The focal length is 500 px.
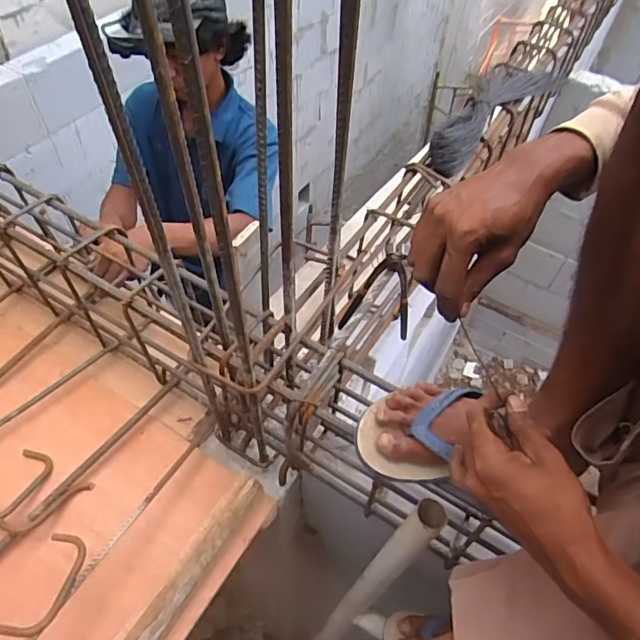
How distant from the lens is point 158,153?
114.7cm

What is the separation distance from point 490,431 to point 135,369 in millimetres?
673

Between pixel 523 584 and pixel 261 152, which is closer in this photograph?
pixel 523 584

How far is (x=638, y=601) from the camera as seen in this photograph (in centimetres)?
32.4

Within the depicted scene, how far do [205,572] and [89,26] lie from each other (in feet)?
2.131

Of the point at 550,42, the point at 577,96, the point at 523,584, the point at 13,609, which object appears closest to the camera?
the point at 523,584

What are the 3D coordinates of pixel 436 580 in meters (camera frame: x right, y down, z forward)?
(0.198, 0.444, 0.847)

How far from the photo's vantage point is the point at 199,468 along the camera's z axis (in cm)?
79.4

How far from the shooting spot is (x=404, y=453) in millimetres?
542

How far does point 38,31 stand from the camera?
151.0 centimetres

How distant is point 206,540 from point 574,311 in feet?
1.773

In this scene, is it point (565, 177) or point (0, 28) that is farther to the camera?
point (0, 28)

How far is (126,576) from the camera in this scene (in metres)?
0.692

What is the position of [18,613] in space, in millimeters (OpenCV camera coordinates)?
(-395, 385, 651)

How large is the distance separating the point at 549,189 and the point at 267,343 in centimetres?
37.9

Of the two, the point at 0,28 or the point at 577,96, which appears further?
the point at 577,96

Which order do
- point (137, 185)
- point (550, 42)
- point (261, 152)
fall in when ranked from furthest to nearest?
point (550, 42) → point (261, 152) → point (137, 185)

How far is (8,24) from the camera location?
1.440 m

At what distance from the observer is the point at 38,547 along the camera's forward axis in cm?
70.4

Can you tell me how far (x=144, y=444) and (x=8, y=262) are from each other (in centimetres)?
43.0

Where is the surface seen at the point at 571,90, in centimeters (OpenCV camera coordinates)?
(85.8, -78.2, 169.3)

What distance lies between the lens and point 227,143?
42.36 inches

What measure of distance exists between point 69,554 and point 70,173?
4.717ft
